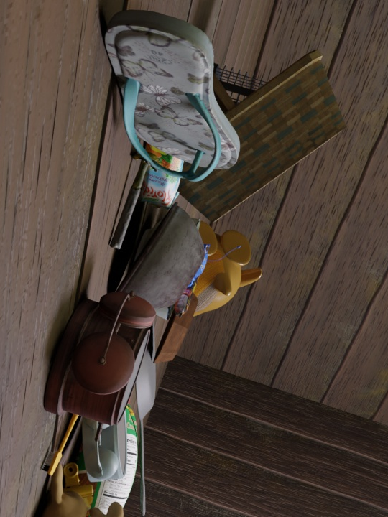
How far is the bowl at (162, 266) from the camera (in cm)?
81.3
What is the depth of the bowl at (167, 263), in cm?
95.2
